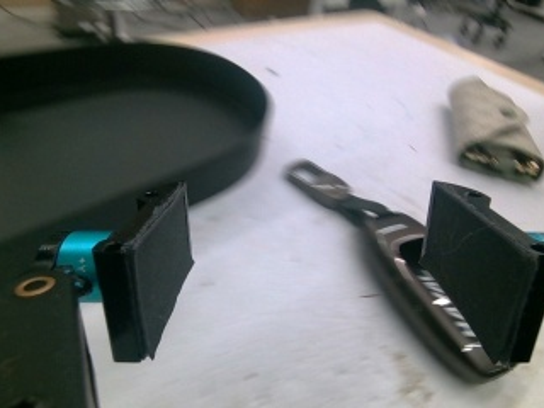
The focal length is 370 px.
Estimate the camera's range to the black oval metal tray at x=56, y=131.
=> 23.2 cm or so.
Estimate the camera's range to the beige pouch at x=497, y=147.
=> 26.6 cm or so.
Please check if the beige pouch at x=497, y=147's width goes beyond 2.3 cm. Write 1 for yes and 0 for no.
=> 1
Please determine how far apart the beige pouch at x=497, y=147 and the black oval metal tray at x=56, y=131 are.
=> Looks like 30.1 cm.
